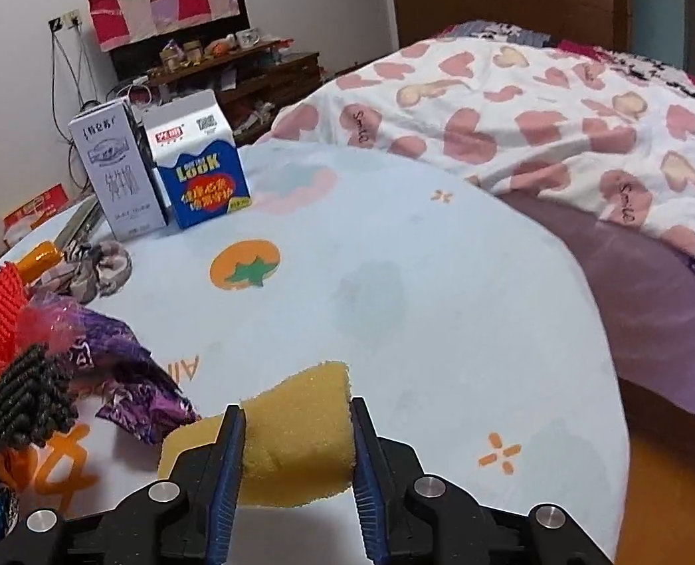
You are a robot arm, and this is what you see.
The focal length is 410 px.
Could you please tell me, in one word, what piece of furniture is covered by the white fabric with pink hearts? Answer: Bed
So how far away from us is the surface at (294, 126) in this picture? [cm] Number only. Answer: 92
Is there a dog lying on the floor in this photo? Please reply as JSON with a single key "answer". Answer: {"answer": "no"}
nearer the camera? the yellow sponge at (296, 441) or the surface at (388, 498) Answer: surface at (388, 498)
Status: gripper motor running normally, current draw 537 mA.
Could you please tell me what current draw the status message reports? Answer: It reports 537 mA.
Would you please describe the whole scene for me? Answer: A gripper holds a yellow, foam-like piece over a table with a pale cloth printed with orange and green designs. Two cartons, a shiny purple wrapper and other small items sit toward the left side of the table. Behind it are a bed with heart-patterned bedding and a cluttered wooden shelf unit against the wall.
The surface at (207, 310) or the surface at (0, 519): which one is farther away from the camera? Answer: surface at (207, 310)
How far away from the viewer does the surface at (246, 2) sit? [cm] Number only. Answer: 222
